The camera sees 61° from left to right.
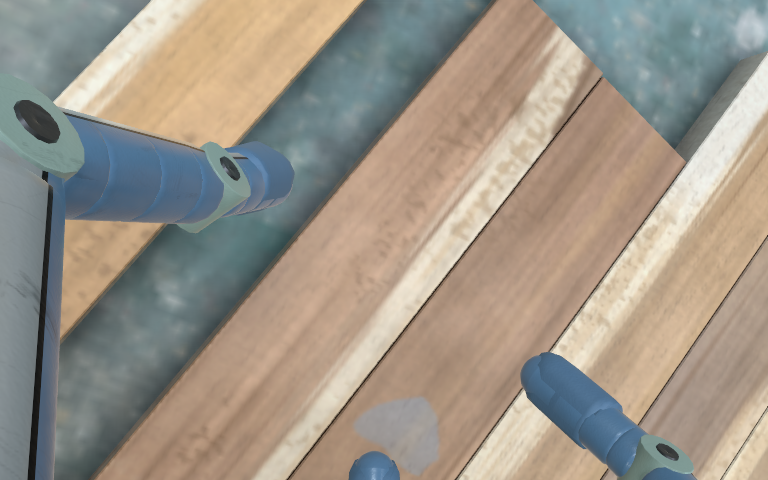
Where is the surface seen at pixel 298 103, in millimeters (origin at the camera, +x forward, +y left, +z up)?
(286, 38, 60)

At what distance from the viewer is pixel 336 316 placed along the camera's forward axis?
27.1 cm

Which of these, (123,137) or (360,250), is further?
(360,250)

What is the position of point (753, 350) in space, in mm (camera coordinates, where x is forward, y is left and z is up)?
(326, -186, -56)

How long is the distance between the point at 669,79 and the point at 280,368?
24.5 cm

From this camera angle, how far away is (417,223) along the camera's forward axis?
280mm

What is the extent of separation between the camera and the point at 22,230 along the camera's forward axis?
0.197 ft

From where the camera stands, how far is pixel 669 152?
313mm

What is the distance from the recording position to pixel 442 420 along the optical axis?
283 mm

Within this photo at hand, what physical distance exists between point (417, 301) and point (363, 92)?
98 millimetres

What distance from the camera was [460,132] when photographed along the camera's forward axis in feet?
0.935

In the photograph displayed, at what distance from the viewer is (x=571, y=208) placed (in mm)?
299

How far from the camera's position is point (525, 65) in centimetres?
29.3

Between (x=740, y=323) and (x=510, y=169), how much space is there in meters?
0.146

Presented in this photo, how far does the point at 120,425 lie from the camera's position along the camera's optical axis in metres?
0.268

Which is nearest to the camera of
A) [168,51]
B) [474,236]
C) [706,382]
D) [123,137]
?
[123,137]

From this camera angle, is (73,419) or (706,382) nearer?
(73,419)

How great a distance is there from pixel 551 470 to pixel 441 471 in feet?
0.176

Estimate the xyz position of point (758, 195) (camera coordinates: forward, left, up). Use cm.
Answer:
(32.7, -18.9, 2.2)

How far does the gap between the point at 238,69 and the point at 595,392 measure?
18.3 cm

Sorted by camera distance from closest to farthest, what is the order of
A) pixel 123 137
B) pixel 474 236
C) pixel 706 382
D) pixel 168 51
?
pixel 123 137 → pixel 168 51 → pixel 474 236 → pixel 706 382

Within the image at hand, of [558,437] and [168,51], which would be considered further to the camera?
[558,437]

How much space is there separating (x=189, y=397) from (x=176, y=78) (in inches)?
4.95
